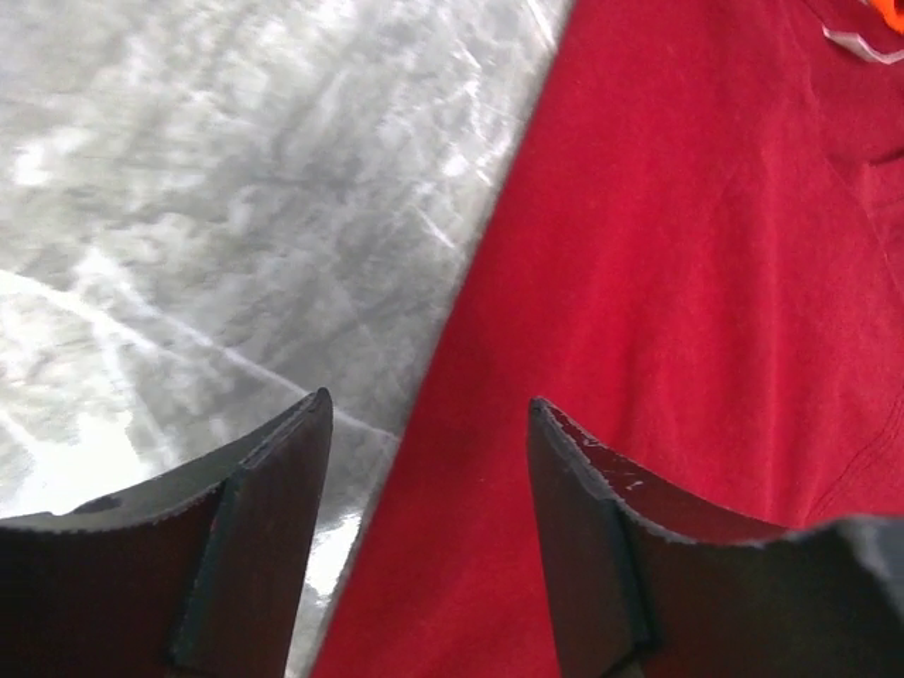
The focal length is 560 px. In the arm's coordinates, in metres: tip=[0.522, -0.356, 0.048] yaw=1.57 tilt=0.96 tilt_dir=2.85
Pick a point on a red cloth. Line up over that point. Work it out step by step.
Red cloth: pixel (688, 267)
Spot straight below the gripper: (401, 400)
Error right in the image ≈ 0.109 m
Error up in the image ≈ 0.048 m
Image right, in the arm's axes = (cos(yaw), sin(yaw)) = (cos(1.57), sin(1.57)) = (0.001, 1.000)
Image up, in the arm's axes = (-sin(yaw), cos(yaw)) = (-1.000, 0.001)
Move = error right × image right + error up × image up = 0.109 × (0.001, 1.000) + 0.048 × (-1.000, 0.001) = (-0.048, 0.109) m
Goal = tip + move = (0.522, -0.356) + (-0.048, 0.109) = (0.474, -0.247) m
Length of the move = √((-0.048)² + 0.109²) = 0.119 m
Lined up before moving (within 0.02 m)? 0.119 ≥ 0.02, so no
